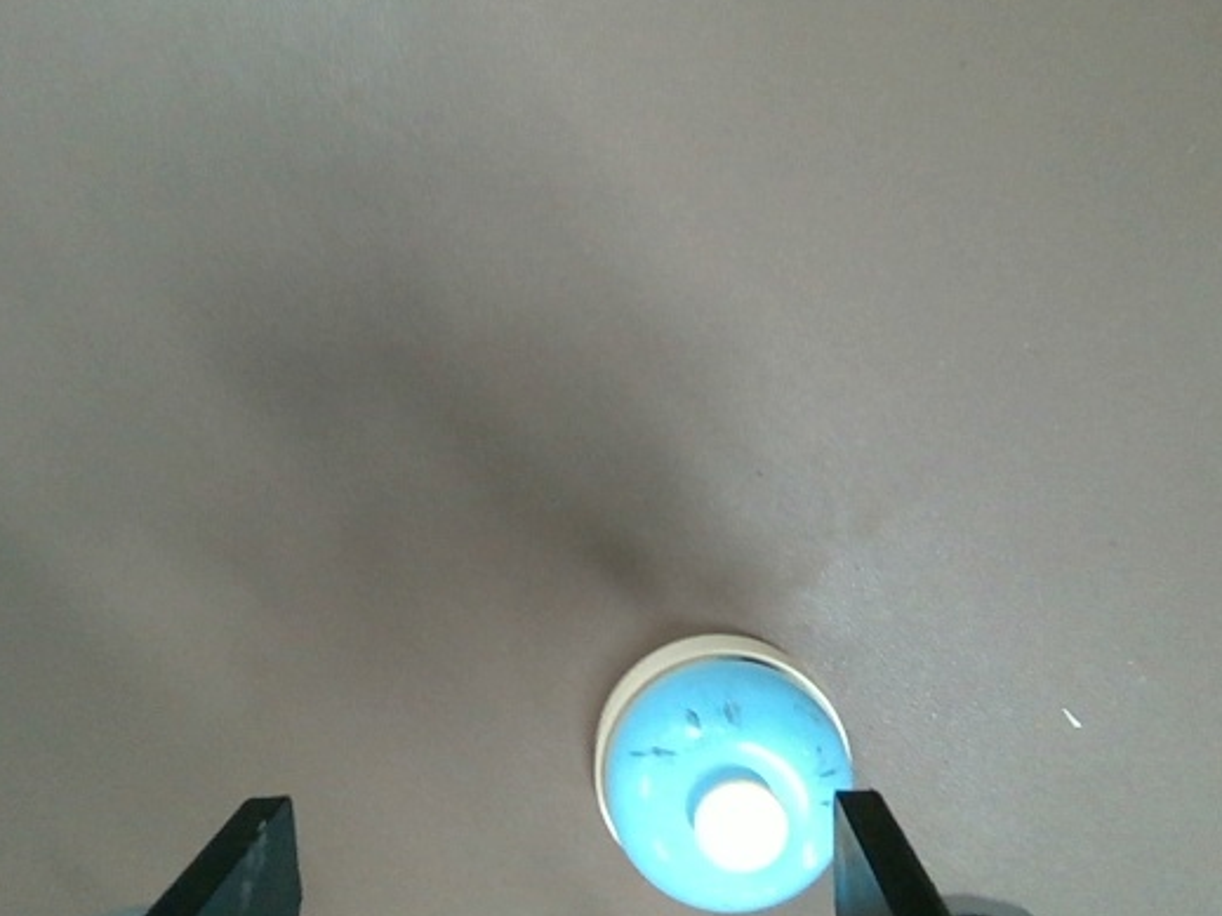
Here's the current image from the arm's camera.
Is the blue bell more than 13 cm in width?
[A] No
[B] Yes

[A]

